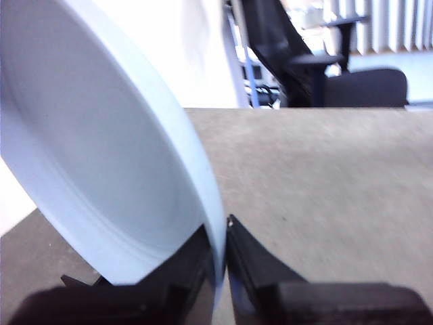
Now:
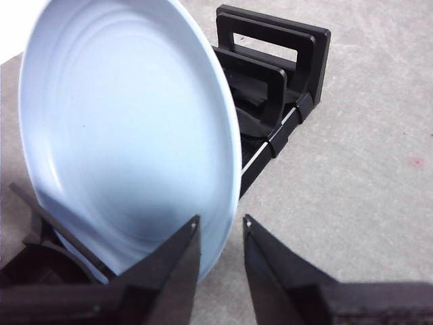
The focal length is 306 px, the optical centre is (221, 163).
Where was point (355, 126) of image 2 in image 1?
hidden
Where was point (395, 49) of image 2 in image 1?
[256, 189]
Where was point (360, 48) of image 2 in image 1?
[237, 191]
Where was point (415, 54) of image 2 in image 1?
[267, 190]
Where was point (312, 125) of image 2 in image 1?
hidden
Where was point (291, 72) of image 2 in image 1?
hidden
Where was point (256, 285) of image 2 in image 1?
on the gripper
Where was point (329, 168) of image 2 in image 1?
hidden
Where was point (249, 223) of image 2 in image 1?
on the gripper
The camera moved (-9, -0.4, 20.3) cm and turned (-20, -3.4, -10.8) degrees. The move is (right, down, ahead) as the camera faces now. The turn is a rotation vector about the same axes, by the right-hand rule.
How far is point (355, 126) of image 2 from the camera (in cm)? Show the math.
In image 1: hidden, so can't triangulate
Estimated depth ≈ 29.5 cm
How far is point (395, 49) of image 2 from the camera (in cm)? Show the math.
In image 1: (256, 189)
Lens distortion: small
With the camera's turn undone = (256, 189) rotated by (20, 3.4, 10.8) degrees = (281, 89)
Shift in x = 281 - 395 = -114 px
Pixels from centre = 281 - 221 = 60 px
Depth = (focal length * move right - pixels from centre * move ahead) / shift = (306 * (-9) - 60 * 20.3) / (-114) = (-2754 - 1218) / (-114) = -3972 / (-114) = 34.8 cm
